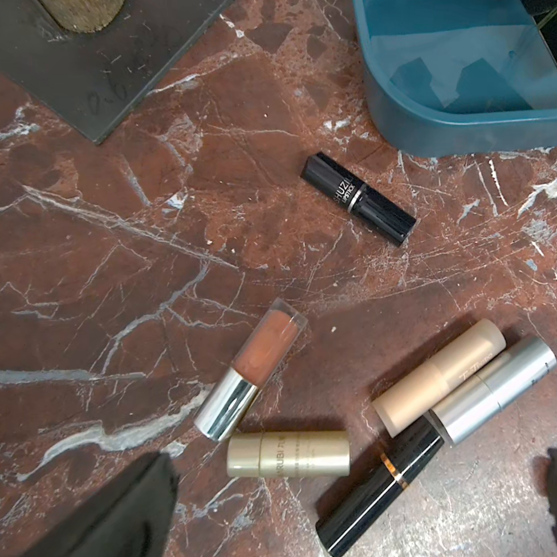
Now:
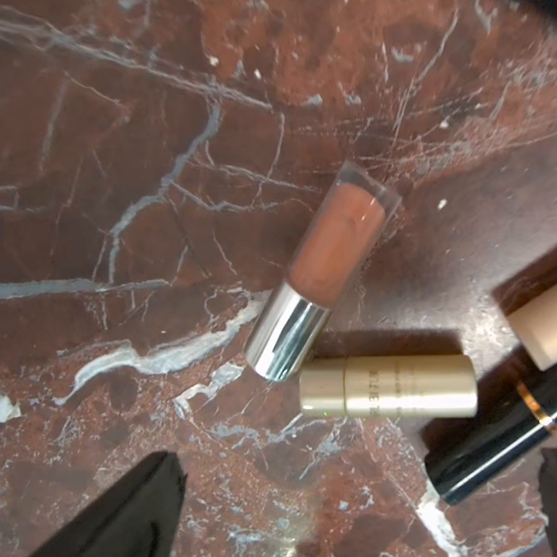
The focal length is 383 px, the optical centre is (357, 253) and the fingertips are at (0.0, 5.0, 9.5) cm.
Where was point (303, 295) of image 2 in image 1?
[242, 376]
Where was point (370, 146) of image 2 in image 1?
[293, 293]
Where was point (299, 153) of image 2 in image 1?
[250, 294]
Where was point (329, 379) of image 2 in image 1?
[250, 445]
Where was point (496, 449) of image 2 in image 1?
[367, 504]
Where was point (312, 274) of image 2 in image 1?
[249, 363]
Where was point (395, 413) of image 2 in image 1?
[294, 471]
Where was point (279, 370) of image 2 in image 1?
[219, 430]
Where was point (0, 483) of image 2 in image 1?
out of view
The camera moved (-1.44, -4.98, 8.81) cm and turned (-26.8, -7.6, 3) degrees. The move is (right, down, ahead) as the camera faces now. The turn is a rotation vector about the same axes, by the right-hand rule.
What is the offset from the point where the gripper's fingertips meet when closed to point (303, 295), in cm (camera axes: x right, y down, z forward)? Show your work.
In image 1: (242, 376)
Lens distortion: small, but non-square pixels can throw off triangulation
Depth by eye ≈ 12.7 cm
Right of the camera = (x - centre x) × depth / focal length = (303 - 357) × 12.7 / 383 = -1.8 cm
Down from the camera = (y - centre y) × depth / focal length = (295 - 253) × 12.7 / 383 = 1.4 cm
From the fingertips = (right, down, depth) - fingertips = (-1.8, 1.4, 12.7) - (0.0, 5.0, 9.5) = (-1.8, -3.6, 3.2) cm
Between the fingers? no
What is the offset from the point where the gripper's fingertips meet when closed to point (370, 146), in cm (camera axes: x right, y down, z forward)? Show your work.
In image 1: (293, 293)
Lens distortion: small, but non-square pixels can throw off triangulation
Depth by eye ≈ 13.5 cm
Right of the camera ≈ 0.5 cm
Down from the camera ≈ -3.5 cm
From the fingertips = (right, down, depth) - fingertips = (0.5, -3.5, 13.5) - (0.0, 5.0, 9.5) = (0.5, -8.5, 4.0) cm
Between the fingers? no
